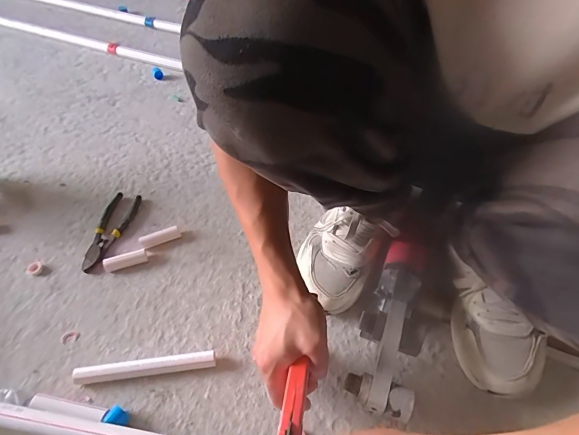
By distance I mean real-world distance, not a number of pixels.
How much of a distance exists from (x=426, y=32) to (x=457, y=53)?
0.02 m

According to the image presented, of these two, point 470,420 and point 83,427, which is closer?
point 83,427

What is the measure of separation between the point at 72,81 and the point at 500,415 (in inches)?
42.46

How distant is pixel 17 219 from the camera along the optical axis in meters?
0.64

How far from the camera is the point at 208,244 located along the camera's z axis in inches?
23.99

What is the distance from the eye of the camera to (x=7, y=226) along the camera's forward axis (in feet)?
2.06

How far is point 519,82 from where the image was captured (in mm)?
195

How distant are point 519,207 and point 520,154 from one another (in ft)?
0.16

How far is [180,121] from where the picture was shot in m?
0.82

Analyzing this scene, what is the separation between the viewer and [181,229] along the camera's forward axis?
62.3 centimetres

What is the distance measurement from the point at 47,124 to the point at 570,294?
949 mm

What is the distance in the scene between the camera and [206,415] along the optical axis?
451 millimetres

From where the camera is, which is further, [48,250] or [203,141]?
[203,141]

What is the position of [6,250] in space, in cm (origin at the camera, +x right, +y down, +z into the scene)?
(-46.2, 5.4, 59.7)

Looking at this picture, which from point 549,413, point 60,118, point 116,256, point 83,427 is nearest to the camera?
point 83,427

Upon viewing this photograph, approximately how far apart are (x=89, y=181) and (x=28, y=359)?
328mm

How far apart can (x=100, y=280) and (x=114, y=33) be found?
34.00 inches

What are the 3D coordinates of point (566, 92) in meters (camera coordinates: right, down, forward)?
(0.149, -0.067, 0.197)

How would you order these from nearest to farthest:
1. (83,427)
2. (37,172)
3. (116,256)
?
1. (83,427)
2. (116,256)
3. (37,172)

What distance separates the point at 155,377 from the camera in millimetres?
477

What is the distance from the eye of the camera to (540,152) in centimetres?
20.0

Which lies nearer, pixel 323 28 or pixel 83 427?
pixel 323 28

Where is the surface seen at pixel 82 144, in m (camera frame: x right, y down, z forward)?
(-0.435, -0.154, 0.769)
